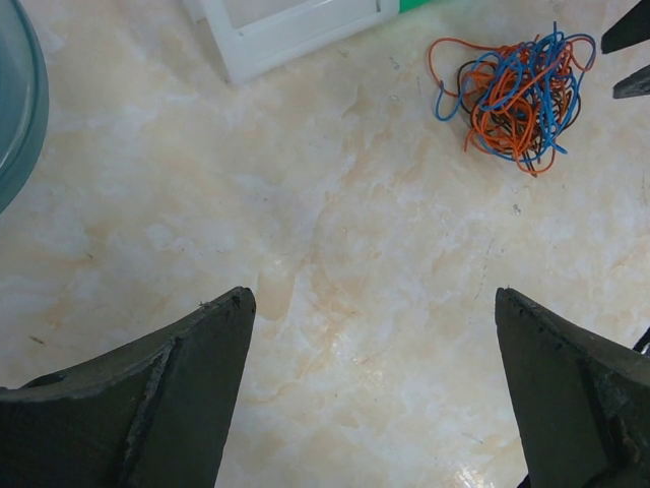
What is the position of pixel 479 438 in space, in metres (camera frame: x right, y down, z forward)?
(0.119, 0.150, 0.325)

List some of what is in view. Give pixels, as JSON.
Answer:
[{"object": "cables", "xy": [514, 97]}]

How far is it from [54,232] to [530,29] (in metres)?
0.370

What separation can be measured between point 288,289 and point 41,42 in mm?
209

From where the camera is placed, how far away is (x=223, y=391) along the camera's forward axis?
0.126 meters

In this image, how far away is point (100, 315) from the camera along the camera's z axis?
28.1cm

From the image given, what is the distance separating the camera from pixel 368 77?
1.024 ft

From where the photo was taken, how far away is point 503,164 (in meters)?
0.330

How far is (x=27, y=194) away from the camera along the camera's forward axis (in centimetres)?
27.5

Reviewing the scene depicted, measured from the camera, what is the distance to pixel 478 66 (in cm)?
32.5

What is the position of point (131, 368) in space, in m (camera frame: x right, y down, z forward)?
(-0.036, 0.023, 0.086)

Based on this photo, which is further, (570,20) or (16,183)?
(570,20)

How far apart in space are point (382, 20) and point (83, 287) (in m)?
0.252

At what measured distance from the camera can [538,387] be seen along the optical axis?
0.346ft

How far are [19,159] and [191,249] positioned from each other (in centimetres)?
10.7

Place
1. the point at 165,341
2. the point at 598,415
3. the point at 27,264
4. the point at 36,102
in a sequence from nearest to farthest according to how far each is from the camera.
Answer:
the point at 598,415
the point at 165,341
the point at 36,102
the point at 27,264

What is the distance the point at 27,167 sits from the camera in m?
0.209

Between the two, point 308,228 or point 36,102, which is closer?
point 36,102
